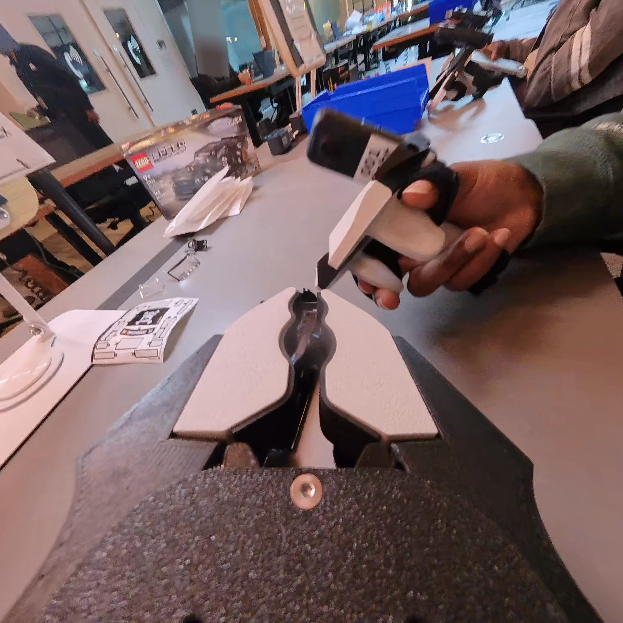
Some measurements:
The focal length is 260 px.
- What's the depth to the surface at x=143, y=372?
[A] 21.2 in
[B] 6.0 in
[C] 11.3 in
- C
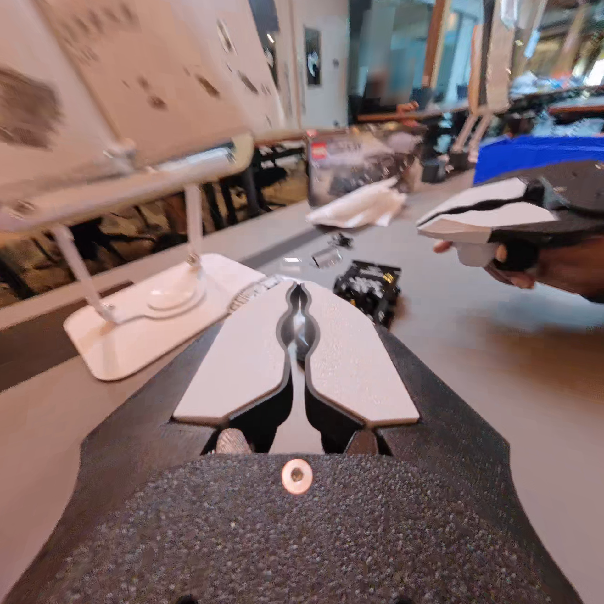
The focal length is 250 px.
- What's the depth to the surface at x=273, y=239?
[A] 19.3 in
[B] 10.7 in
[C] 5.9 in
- A
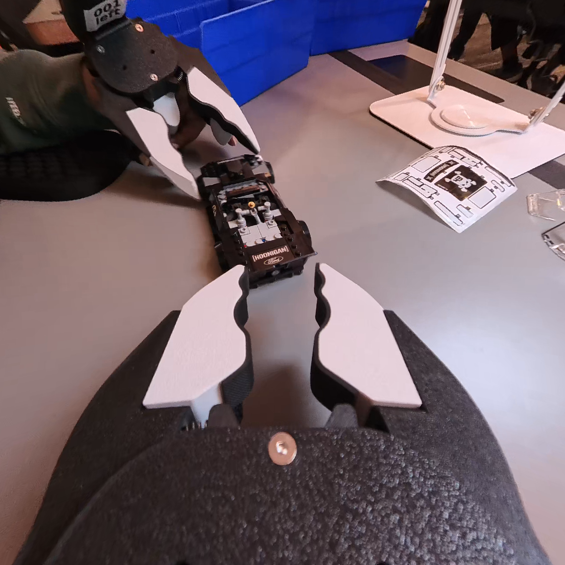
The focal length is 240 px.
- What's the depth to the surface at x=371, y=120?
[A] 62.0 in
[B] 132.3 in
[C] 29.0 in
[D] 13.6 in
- D
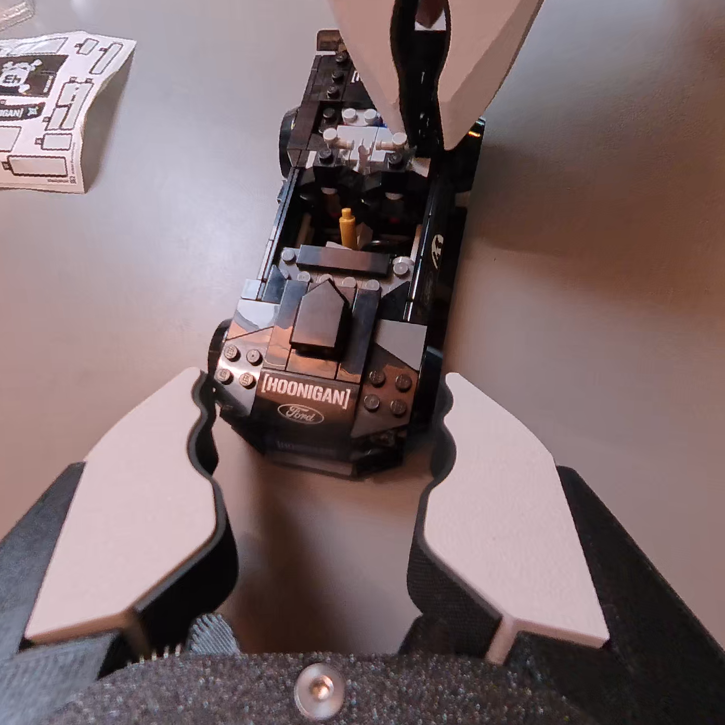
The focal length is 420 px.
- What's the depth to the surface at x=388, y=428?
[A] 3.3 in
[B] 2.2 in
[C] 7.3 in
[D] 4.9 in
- D
